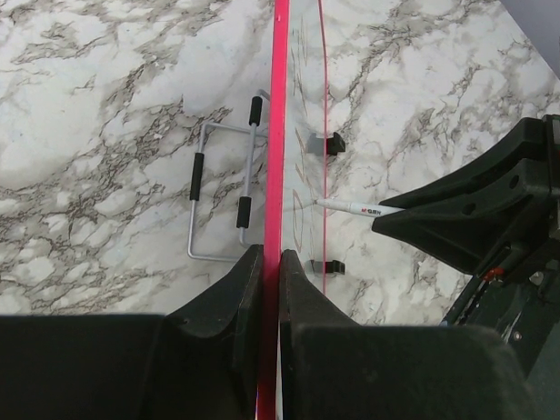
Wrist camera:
<question>Which is more close to camera, pixel (x=191, y=194) or pixel (x=419, y=226)?</question>
<answer>Pixel (x=419, y=226).</answer>
<question>Which is more close to camera, pixel (x=176, y=299) or pixel (x=409, y=39)?</question>
<answer>Pixel (x=176, y=299).</answer>
<question>Which is more close to camera, pixel (x=126, y=36) or pixel (x=32, y=278)?</question>
<answer>Pixel (x=32, y=278).</answer>
